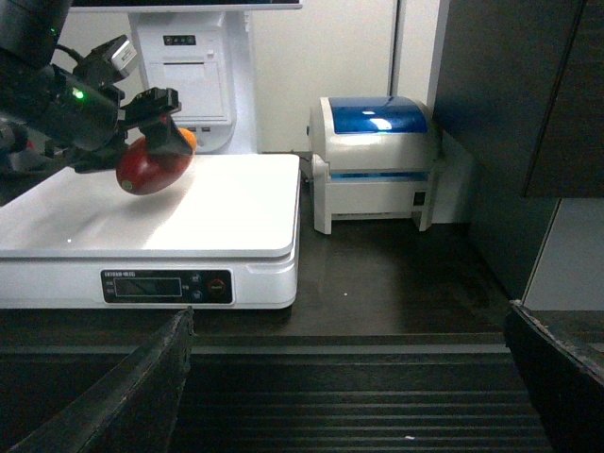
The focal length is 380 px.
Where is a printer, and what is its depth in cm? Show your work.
Pixel: (374, 145)
Edges: (312, 165), (436, 164)
Apparent span = sqrt((436 - 312)^2 + (165 - 164)^2) = 124 px
Real span: about 16.7 cm
Depth = focal length * real span / apparent span = 380 * 16.7 / 124 = 51.2 cm
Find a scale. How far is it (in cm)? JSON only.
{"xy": [173, 260], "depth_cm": 37.1}
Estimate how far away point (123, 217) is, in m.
0.424
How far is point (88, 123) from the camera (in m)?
0.311
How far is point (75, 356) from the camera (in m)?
0.392
